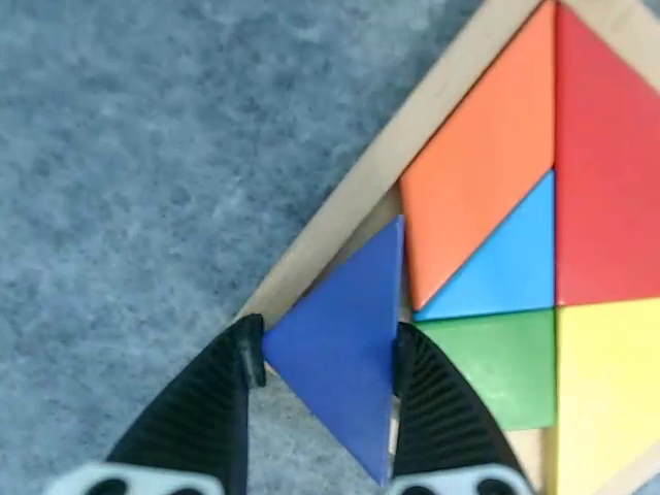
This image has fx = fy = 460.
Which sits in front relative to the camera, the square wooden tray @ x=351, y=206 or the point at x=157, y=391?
It's the square wooden tray @ x=351, y=206.
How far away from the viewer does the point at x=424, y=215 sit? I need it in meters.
That's 0.110 m.
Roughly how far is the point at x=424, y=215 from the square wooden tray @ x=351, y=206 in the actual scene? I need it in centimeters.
Straight line: 1.7 cm.
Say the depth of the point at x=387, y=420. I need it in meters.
About 0.113 m.
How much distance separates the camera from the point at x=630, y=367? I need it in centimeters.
Around 12.1 cm.
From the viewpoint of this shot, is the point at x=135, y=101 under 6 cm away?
Nope
